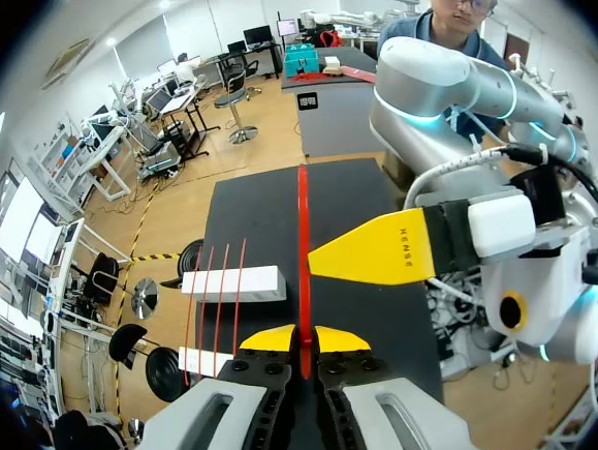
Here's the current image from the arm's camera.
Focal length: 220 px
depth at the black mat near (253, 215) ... 2.5 ft
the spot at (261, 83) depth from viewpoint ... 11.9 ft
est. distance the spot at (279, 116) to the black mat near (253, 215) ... 7.8 ft
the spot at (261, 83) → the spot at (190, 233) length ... 11.2 ft
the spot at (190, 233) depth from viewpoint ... 5.9 ft
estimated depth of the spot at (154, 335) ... 4.3 ft
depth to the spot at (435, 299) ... 3.5 ft
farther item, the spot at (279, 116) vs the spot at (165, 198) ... the spot at (279, 116)
